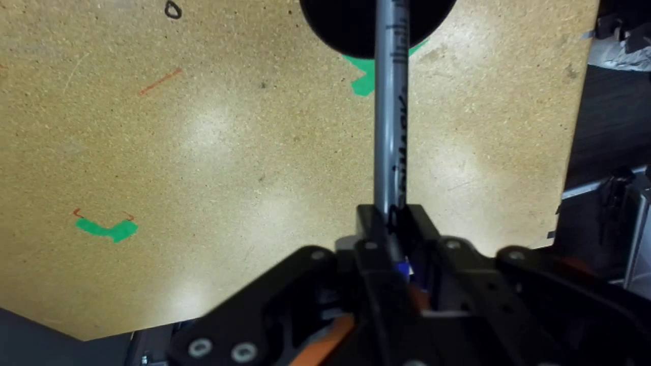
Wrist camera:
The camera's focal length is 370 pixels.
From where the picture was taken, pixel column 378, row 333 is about 0.079m away.
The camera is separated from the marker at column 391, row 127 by 0.158m.
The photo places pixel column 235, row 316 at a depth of 0.092m.
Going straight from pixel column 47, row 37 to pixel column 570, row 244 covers 2.329m.
